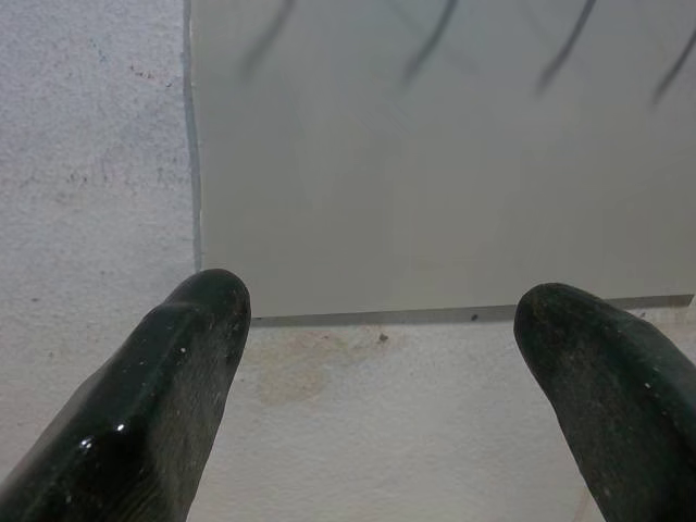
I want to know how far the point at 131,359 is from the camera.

Measured from the camera, the point at 131,359 is 6.4 centimetres away.

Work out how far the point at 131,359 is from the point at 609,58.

The distance separating the point at 131,359 and the point at 609,58 is roughly 22.1 centimetres.

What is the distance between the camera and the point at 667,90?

The point at 667,90 is at a depth of 20.6 centimetres.

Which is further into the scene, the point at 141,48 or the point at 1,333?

As for the point at 141,48 and the point at 1,333, the farther away is the point at 1,333.

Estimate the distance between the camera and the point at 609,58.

The camera sees the point at 609,58 at a depth of 19.4 centimetres.

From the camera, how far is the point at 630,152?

The distance between the lens and the point at 630,152 is 21.6 centimetres.

